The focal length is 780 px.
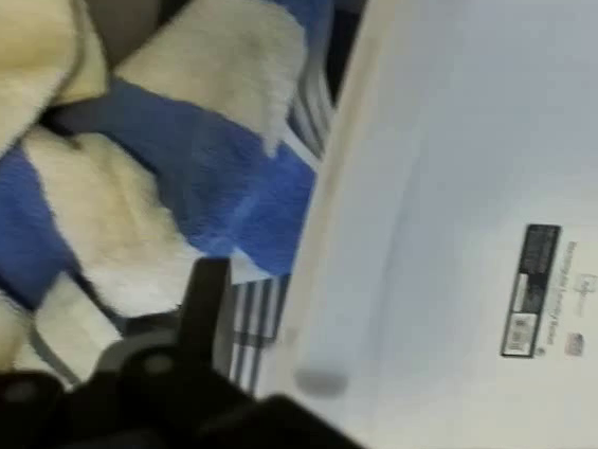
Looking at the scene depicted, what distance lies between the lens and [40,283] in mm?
429

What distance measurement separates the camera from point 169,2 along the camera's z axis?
43.9cm

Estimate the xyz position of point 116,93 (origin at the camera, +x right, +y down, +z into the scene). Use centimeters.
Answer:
(-10.3, -7.4, 43.6)

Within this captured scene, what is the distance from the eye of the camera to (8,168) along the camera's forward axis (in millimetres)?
404

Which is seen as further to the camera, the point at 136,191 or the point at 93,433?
the point at 136,191

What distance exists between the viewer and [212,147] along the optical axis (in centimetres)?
42.5

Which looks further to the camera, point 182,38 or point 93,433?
point 182,38

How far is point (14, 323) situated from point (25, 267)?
34 mm

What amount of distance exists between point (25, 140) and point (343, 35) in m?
0.188

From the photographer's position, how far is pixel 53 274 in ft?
1.395

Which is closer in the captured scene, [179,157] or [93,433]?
[93,433]

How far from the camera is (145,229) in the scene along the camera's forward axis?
395 mm

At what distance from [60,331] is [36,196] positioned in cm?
7.4

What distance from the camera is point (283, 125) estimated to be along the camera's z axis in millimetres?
438

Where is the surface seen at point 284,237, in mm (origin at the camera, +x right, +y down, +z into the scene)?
(-9, 8, 469)

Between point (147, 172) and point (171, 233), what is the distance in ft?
0.134

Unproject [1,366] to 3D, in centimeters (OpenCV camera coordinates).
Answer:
(-16.5, 7.9, 43.6)

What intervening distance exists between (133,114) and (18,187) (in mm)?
73

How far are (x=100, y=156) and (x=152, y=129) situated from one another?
0.033 metres

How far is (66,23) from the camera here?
41.9 centimetres

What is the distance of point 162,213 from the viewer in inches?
15.82
